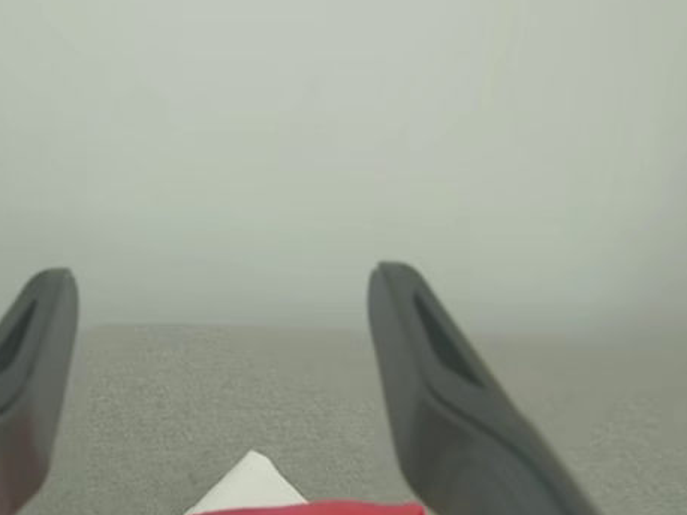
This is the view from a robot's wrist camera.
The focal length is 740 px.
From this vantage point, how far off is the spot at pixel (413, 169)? 27.3 in.
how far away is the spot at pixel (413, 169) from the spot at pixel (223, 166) 6.8 in.
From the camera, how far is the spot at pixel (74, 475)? 12.4 in.
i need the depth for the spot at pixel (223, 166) 25.1 in.
